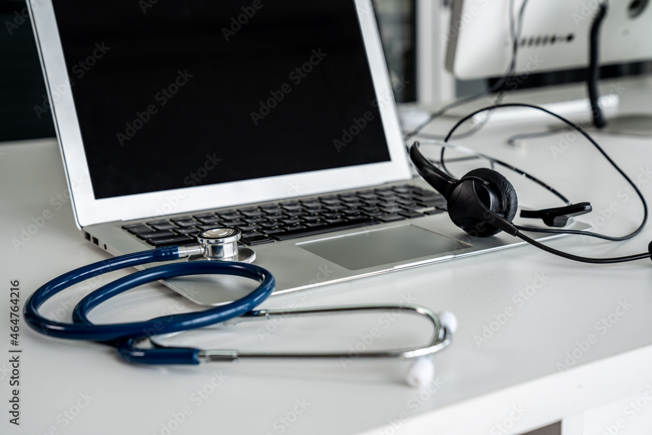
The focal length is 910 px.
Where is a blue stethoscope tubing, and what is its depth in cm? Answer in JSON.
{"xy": [139, 280], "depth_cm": 61.8}
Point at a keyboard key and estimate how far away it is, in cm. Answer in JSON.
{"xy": [325, 228], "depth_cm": 74.7}
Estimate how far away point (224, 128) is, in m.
0.858
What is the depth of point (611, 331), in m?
0.573
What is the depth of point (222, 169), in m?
0.840
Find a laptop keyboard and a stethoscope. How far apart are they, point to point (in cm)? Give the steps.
Laptop keyboard: pixel (296, 216), depth ≈ 78.2 cm
Stethoscope: pixel (229, 313), depth ≈ 56.1 cm
Offset across the image ≈ 6.9 cm
Depth offset = 78.2 − 56.1 = 22.1 cm
Distance = √(offset across the image² + depth offset²) = √(6.9² + 22.1²) = 23.2 cm
